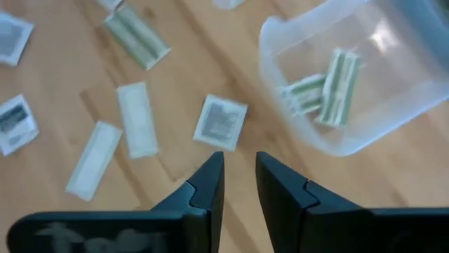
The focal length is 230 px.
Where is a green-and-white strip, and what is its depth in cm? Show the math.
Location: (345, 63)
Edge pixels: (330, 125), (348, 52)
Size in pixels = √((348 − 330)² + (125 − 52)²) = 75 px
Real size ≈ 8.9 cm
Distance from the camera = focal length × real size ÷ size in pixels = 230 × 8.9 ÷ 75 = 27.3 cm
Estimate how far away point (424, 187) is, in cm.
26.5
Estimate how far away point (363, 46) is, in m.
0.283
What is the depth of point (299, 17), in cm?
28.9
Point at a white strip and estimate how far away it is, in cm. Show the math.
Location: (100, 147)
Edge pixels: (78, 195), (111, 125)
Size in pixels = √((111 − 78)² + (195 − 125)²) = 77 px
Real size ≈ 9.0 cm
Distance from the camera = focal length × real size ÷ size in pixels = 230 × 9.0 ÷ 77 = 26.9 cm
